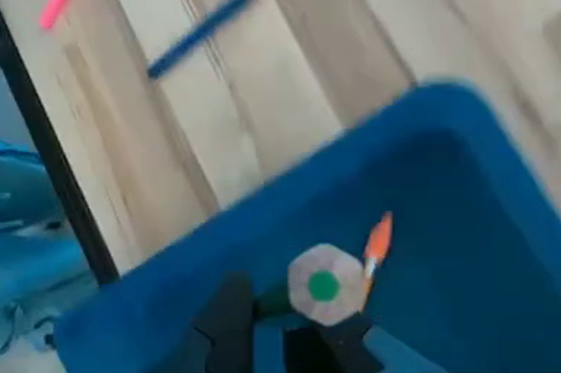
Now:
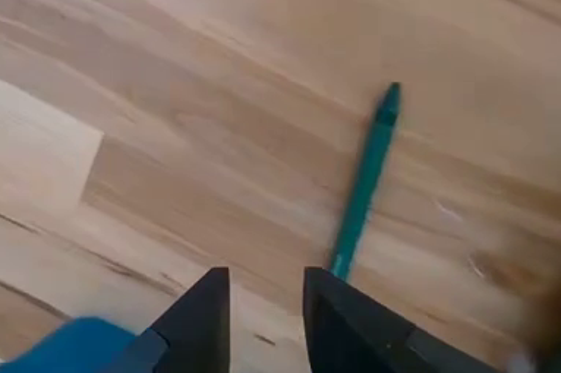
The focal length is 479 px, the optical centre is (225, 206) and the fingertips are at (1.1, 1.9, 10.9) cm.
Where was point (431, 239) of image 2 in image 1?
out of view
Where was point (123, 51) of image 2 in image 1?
out of view
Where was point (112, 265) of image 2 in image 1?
[517, 92]
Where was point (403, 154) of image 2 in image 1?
out of view
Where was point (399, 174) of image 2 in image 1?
out of view
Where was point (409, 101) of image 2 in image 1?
out of view
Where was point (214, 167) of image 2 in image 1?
out of view
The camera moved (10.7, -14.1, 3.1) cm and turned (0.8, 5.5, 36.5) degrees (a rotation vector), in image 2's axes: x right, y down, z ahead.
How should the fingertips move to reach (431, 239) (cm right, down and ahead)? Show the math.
Same point in image 1: out of view, so can't triangulate
Estimated depth ≈ 17.2 cm
Right of the camera = (x - centre x) · depth / focal length = (431 - 225) · 17.2 / 479 = 7.4 cm
Down from the camera = (y - centre y) · depth / focal length = (239 - 206) · 17.2 / 479 = 1.2 cm
Offset = (right, down, depth) - fingertips = (7.4, 1.2, 17.2) - (1.1, 1.9, 10.9) = (6.3, -0.7, 6.3) cm
Between the fingers? no
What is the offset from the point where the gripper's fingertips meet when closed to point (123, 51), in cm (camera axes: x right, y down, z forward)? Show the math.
Same point in image 1: out of view, so can't triangulate
Estimated depth ≈ 17.4 cm
Right of the camera = (x - centre x) · depth / focal length = (123 - 225) · 17.4 / 479 = -3.7 cm
Down from the camera = (y - centre y) · depth / focal length = (51 - 206) · 17.4 / 479 = -5.6 cm
Offset = (right, down, depth) - fingertips = (-3.7, -5.6, 17.4) - (1.1, 1.9, 10.9) = (-4.8, -7.5, 6.5) cm
Between the fingers? no
